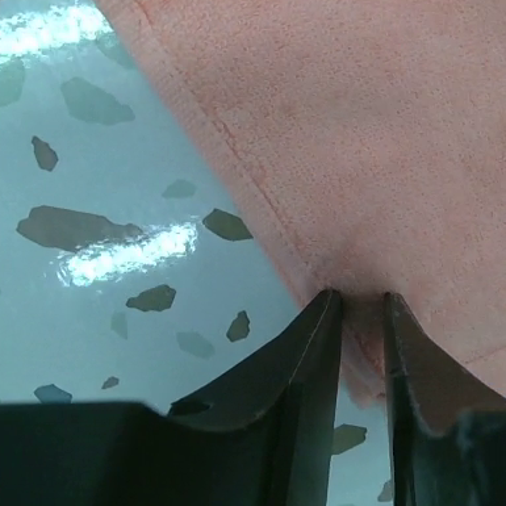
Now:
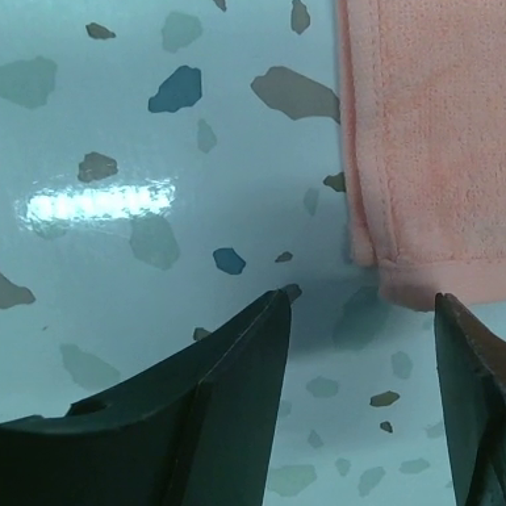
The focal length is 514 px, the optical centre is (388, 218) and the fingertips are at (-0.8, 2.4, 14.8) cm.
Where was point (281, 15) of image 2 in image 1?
[24, 156]
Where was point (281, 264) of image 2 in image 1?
[110, 390]
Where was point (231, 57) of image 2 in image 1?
out of view
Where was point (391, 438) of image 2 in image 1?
out of view
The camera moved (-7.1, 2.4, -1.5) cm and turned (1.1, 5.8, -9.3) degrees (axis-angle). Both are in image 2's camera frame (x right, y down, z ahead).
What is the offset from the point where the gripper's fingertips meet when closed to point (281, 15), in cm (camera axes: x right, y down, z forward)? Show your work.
Same point in image 1: (24, 156)
Lens distortion: small
Without the rotation = (24, 156) rotated by (-1.1, -5.8, 9.3) degrees = (-43, 94)
Parallax in x = -43 − 281 = -324 px
Pixels from centre = -43 − 388 = -431 px
Depth = (focal length × move right − pixels from centre × move ahead) ÷ parallax = (514 × (-7.1) − (-431) × (-1.5)) ÷ (-324) = (-3649.4 − 646.5) ÷ (-324) = -4295.9 ÷ (-324) = 13.3 cm
Right of the camera = (x − centre x) × depth ÷ focal length = (281 − 388) × 13.3 ÷ 514 = -2.8 cm
Down from the camera = (y − centre y) × depth ÷ focal length = (15 − 218) × 13.3 ÷ 514 = -5.3 cm
From the fingertips = (right, down, depth) − fingertips = (-2.8, -5.3, 13.3) − (-0.8, 2.4, 14.8) = (-2.0, -7.7, -1.5) cm
If I closed now, would that point be between the fingertips? no
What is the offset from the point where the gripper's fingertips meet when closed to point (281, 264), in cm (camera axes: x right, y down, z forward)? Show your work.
Same point in image 1: (110, 390)
Lens distortion: small
Without the rotation = (110, 390) rotated by (-1.1, -5.8, 9.3) degrees = (9, 358)
Parallax in x = 9 − 281 = -272 px
Pixels from centre = 9 − 388 = -379 px
Depth = (focal length × move right − pixels from centre × move ahead) ÷ parallax = (514 × (-7.1) − (-379) × (-1.5)) ÷ (-272) = (-3649.4 − 568.5) ÷ (-272) = -4217.9 ÷ (-272) = 15.5 cm
Right of the camera = (x − centre x) × depth ÷ focal length = (281 − 388) × 15.5 ÷ 514 = -3.2 cm
Down from the camera = (y − centre y) × depth ÷ focal length = (264 − 218) × 15.5 ÷ 514 = 1.4 cm
From the fingertips = (right, down, depth) − fingertips = (-3.2, 1.4, 15.5) − (-0.8, 2.4, 14.8) = (-2.4, -1.0, 0.7) cm
If I closed now, would that point be between the fingertips? maybe
